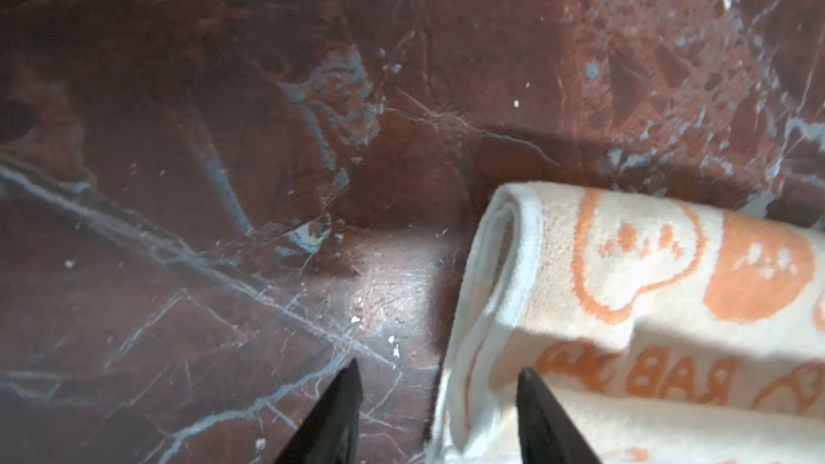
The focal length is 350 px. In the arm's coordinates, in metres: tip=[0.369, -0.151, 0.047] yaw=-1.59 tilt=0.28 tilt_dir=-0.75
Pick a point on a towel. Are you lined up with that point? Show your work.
Towel: at (728, 341)
Where the gripper would land: (416, 311)
Error right in the image: about 0.109 m
Error up in the image: about -0.009 m
Image right, in the arm's axes = (cos(yaw), sin(yaw)) = (cos(-1.59), sin(-1.59)) = (-0.019, -1.000)
Image up, in the arm's axes = (-sin(yaw), cos(yaw)) = (1.000, -0.019)
Move = error right * image right + error up * image up = 0.109 * (-0.019, -1.000) + (-0.009) * (1.000, -0.019) = (-0.011, -0.109) m
Target = tip + move = (0.369, -0.151) + (-0.011, -0.109) = (0.358, -0.260) m
Distance to move = sqrt((-0.011)^2 + (-0.109)^2) = 0.110 m
Lined up (within 0.02 m)? 0.110 >= 0.02, so no
